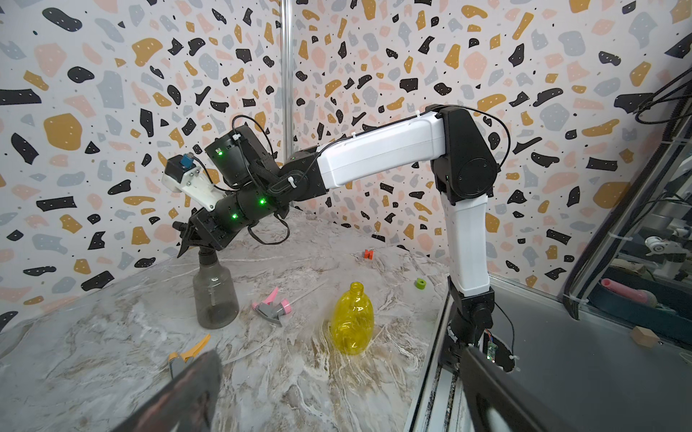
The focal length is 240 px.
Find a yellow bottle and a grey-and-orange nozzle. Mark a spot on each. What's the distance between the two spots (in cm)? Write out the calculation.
Yellow bottle: at (352, 318), depth ≈ 46.6 cm
Grey-and-orange nozzle: at (187, 353), depth ≈ 44.5 cm
Gap across the image ≈ 30.8 cm
Depth gap = 46.6 - 44.5 = 2.1 cm
Total distance = sqrt(gap across the image^2 + depth gap^2) = sqrt(30.8^2 + 2.1^2) = 30.9 cm
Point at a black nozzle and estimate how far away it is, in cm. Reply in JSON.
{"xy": [187, 228], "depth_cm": 41.2}
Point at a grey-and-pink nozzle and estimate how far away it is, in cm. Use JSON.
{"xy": [271, 307], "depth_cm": 55.8}
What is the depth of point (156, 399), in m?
0.064
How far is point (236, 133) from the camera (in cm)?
32.9
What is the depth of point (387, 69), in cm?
73.6
